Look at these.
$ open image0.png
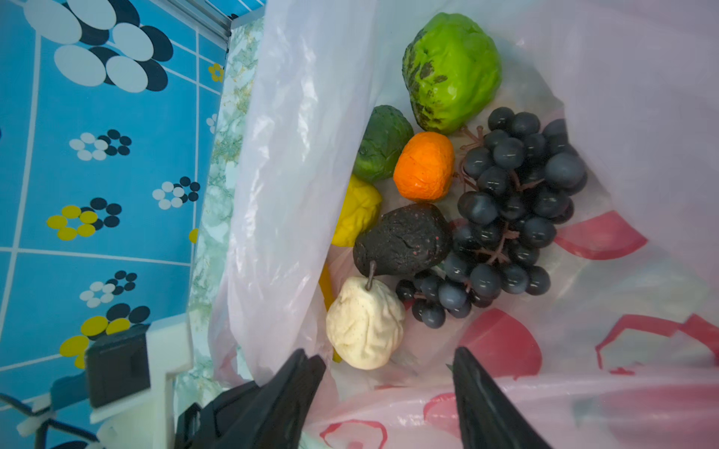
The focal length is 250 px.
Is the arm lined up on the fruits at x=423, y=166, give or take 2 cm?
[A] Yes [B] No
[B] No
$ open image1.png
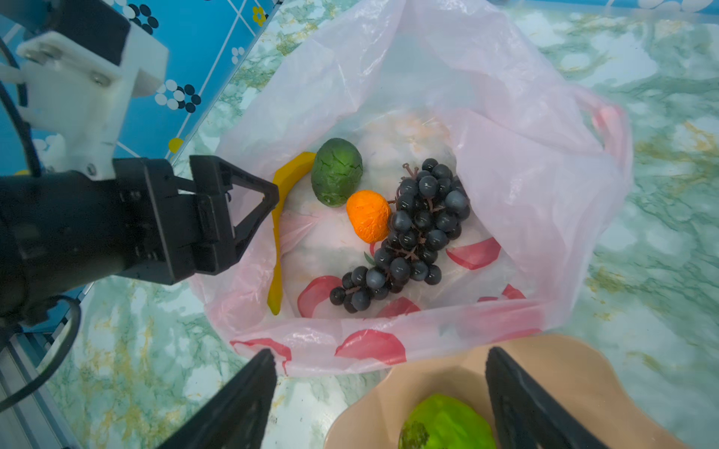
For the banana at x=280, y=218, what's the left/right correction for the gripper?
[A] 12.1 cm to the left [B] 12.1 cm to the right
[A] 12.1 cm to the left
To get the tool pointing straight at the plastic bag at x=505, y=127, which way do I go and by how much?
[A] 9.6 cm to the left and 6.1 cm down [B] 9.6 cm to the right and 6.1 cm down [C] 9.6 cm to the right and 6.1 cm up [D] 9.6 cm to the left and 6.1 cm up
[C] 9.6 cm to the right and 6.1 cm up
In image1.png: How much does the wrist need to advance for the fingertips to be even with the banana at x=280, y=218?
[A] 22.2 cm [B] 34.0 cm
[A] 22.2 cm
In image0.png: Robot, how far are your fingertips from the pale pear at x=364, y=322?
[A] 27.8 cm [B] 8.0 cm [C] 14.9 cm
[B] 8.0 cm
